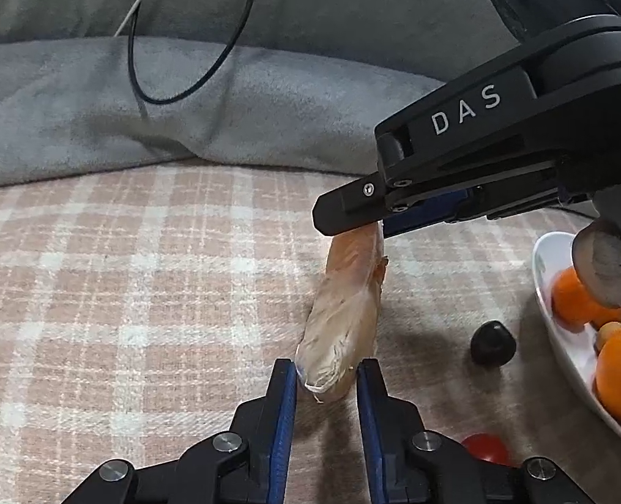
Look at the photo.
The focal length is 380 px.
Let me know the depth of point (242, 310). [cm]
About 16.5 cm.
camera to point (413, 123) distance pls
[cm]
About 9.1 cm from the camera.
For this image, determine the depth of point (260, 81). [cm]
It's about 21.1 cm away.
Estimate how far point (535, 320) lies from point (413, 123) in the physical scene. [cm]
The distance is about 18.8 cm.
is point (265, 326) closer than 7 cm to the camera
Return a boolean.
False
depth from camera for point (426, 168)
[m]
Its depth is about 0.092 m.
